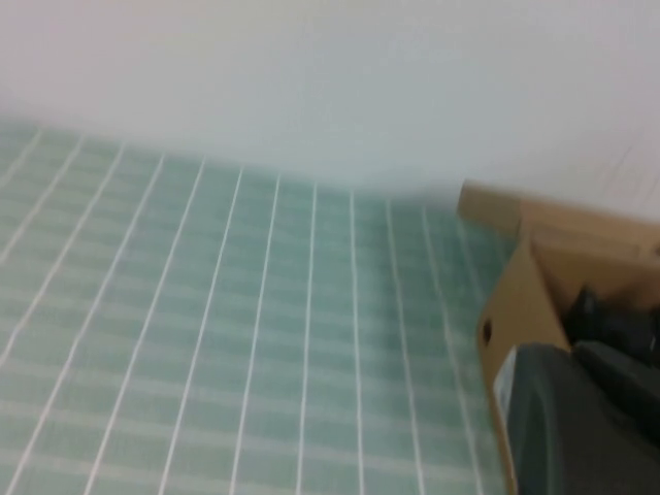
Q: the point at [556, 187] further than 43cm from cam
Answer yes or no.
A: yes
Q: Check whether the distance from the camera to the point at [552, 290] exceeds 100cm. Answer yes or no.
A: no
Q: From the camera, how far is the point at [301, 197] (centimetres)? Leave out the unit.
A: 75.2
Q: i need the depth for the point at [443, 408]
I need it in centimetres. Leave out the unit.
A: 53.5
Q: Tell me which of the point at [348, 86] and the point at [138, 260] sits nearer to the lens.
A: point at [138, 260]
